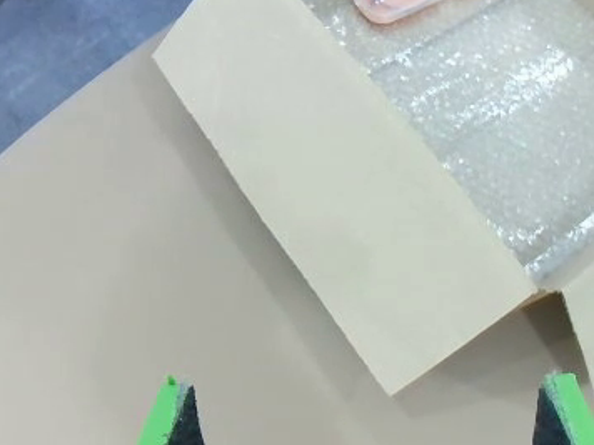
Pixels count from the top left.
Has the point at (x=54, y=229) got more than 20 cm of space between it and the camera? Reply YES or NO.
YES
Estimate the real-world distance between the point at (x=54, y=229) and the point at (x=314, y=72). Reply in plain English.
Roughly 25.7 cm.
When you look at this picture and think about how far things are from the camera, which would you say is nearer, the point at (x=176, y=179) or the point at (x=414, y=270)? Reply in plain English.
It's the point at (x=414, y=270).
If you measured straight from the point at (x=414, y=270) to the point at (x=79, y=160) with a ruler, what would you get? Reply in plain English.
Around 30.5 cm.
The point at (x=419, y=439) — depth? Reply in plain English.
Somewhere near 42.0 cm.
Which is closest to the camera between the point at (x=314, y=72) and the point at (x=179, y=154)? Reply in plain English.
The nearer one is the point at (x=314, y=72).
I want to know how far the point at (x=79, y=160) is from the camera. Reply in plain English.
50.5 cm or so.
